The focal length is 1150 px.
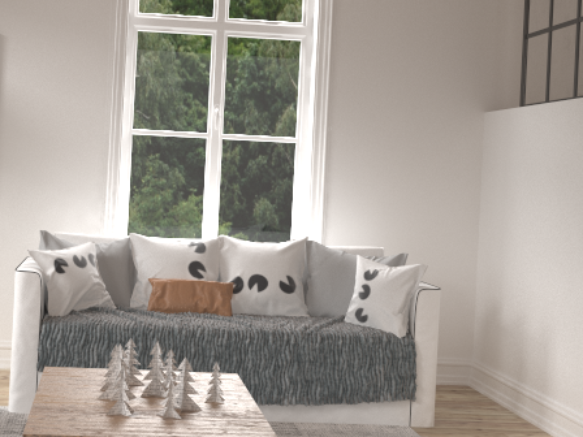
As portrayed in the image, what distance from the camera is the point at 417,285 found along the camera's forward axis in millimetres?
5402

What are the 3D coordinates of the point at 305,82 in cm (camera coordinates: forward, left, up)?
(658, -8, 78)

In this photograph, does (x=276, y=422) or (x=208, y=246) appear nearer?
(x=276, y=422)

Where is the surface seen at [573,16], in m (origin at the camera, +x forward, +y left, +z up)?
(5.69, -1.36, 0.99)

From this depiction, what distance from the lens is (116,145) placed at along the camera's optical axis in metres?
6.27

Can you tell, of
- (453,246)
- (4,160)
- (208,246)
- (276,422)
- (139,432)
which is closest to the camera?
(139,432)

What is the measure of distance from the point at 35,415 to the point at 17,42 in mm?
2996

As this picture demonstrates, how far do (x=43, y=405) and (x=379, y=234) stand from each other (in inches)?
118

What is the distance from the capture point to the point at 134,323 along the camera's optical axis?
5.19m

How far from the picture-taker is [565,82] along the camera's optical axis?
5757 millimetres

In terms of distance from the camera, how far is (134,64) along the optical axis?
6.44m

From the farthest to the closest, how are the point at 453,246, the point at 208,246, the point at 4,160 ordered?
1. the point at 453,246
2. the point at 4,160
3. the point at 208,246

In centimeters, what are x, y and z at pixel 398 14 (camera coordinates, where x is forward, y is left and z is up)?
(647, -60, 114)

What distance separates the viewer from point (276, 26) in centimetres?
654

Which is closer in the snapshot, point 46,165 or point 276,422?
point 276,422

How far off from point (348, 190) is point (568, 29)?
1485mm

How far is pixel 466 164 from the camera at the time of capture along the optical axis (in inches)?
258

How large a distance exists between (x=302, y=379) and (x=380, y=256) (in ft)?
2.69

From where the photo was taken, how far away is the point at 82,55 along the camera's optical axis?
620 centimetres

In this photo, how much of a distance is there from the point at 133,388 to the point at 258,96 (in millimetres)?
2688

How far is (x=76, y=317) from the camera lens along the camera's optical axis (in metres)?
5.19

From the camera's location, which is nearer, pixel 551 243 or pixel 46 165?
pixel 551 243

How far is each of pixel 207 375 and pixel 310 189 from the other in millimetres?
2030
